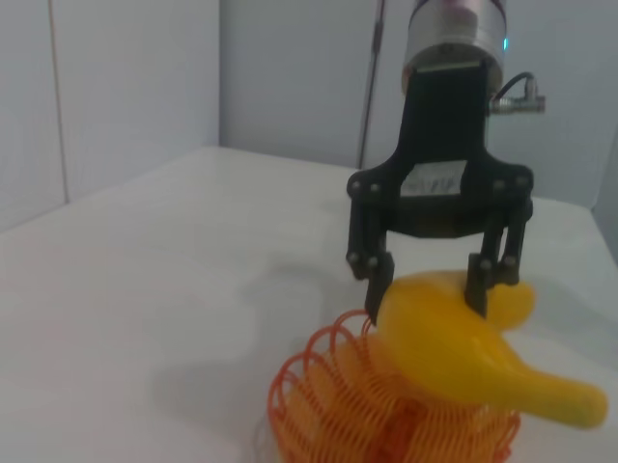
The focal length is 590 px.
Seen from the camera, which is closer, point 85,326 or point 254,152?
point 85,326

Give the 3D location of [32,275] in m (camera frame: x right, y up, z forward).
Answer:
(-0.228, -0.035, 0.501)

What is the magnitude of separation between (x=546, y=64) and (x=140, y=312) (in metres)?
0.62

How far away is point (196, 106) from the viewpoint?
86.4 centimetres

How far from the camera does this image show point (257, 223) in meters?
0.64

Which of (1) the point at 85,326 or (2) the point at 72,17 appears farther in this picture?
(2) the point at 72,17

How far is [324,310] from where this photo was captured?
0.48 metres

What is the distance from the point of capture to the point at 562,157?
2.676 feet

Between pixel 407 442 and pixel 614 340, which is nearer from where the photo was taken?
pixel 407 442

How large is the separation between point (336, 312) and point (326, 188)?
0.32 meters

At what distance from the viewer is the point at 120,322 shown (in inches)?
17.39

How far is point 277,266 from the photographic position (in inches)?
21.50

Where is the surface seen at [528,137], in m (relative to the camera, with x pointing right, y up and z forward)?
(0.313, 0.134, 0.820)

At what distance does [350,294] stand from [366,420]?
0.604ft

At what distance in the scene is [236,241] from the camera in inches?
23.39

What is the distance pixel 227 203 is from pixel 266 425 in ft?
1.26

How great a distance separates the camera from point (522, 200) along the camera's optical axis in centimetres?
31.1
